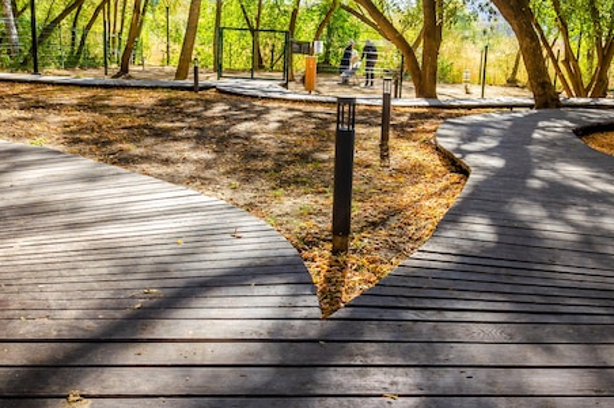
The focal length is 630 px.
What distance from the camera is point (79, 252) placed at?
3.52 meters

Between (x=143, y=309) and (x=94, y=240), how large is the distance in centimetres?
106

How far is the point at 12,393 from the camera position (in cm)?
217

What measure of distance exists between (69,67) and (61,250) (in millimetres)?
19100

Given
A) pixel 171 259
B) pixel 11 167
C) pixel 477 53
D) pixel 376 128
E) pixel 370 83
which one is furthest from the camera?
pixel 477 53

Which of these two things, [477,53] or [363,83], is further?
[477,53]

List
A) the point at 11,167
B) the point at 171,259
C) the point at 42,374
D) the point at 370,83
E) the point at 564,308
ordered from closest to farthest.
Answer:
the point at 42,374 → the point at 564,308 → the point at 171,259 → the point at 11,167 → the point at 370,83

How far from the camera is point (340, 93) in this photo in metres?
16.8

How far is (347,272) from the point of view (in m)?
3.58

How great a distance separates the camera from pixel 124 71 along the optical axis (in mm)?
18079

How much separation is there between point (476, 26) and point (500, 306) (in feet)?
122

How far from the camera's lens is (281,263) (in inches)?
133

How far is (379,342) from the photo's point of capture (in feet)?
8.32

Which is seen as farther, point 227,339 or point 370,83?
point 370,83

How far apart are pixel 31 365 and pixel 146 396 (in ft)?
1.66

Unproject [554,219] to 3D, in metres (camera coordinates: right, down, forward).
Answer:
(1.71, 0.11, 4.24)

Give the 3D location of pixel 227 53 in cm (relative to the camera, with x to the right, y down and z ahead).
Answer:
(-403, -766, 3227)

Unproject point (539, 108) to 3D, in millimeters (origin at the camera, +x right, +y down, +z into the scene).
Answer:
(4541, -1865, 11949)

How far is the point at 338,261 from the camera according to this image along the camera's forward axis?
3.74m

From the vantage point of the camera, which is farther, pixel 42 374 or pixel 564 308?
pixel 564 308

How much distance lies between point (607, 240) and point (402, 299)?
5.69ft

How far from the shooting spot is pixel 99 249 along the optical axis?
11.7ft

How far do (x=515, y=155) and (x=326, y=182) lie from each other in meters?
2.12
